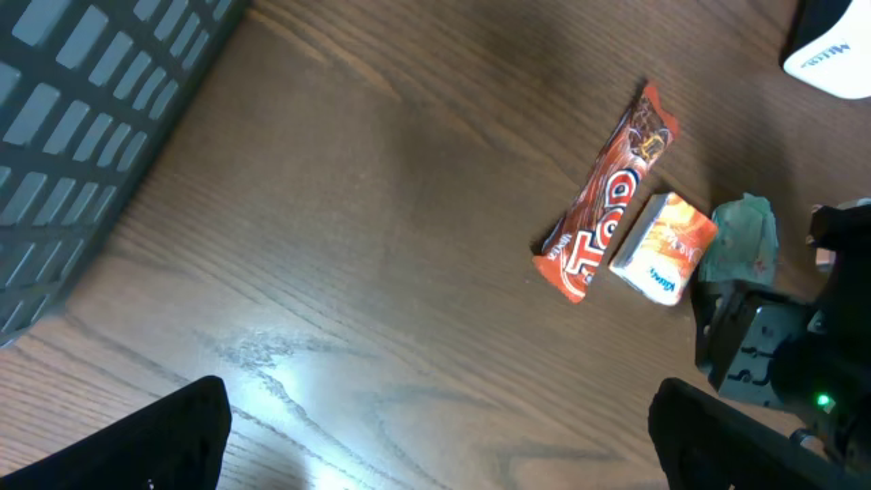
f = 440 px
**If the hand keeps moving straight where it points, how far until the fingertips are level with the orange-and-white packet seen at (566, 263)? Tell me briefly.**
Approximately 22.1cm.

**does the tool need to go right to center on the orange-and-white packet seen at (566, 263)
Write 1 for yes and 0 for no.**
1

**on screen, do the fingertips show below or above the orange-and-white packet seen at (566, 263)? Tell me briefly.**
The fingertips appear below the orange-and-white packet seen at (566, 263) in the image.

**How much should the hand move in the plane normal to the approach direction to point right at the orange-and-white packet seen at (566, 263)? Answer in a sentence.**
It's 9.6cm to the right and 8.5cm down.

